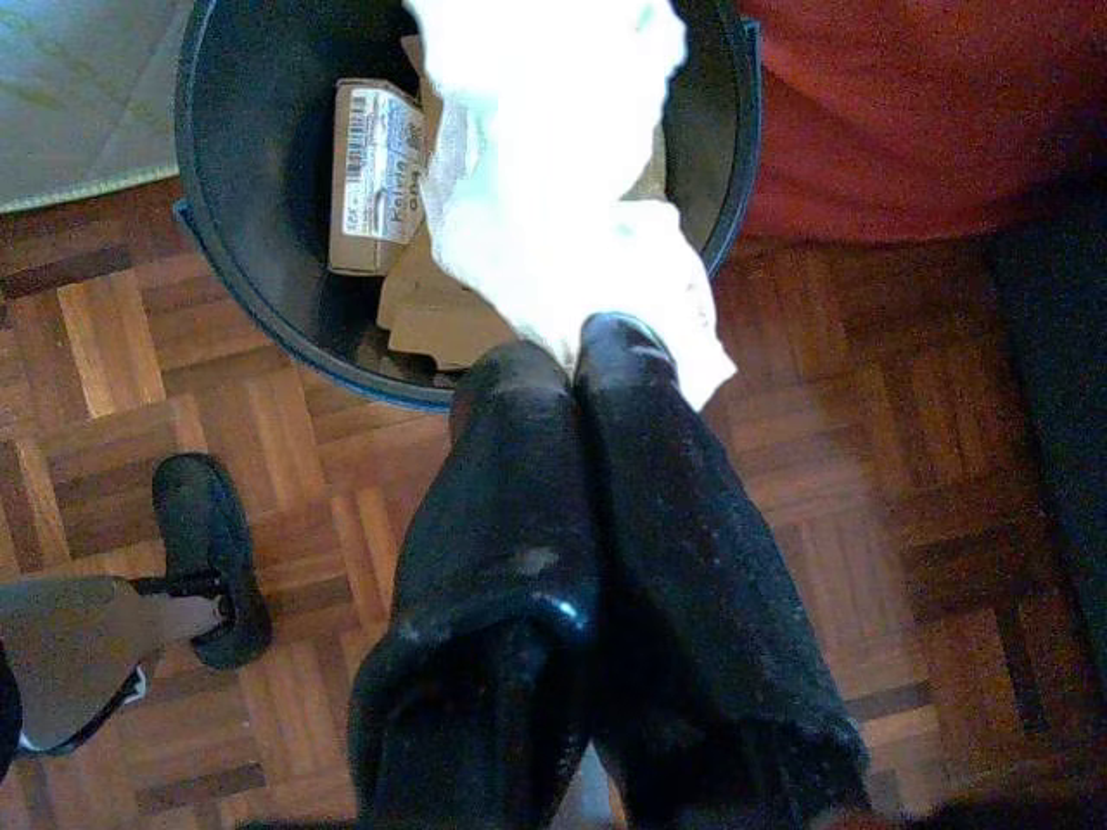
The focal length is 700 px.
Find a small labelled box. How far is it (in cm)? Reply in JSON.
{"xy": [376, 173], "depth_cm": 46.8}
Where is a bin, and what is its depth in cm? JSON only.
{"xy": [227, 192], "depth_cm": 37.5}
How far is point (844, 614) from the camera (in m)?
0.640
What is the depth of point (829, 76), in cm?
38.1
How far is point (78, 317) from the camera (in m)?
0.627
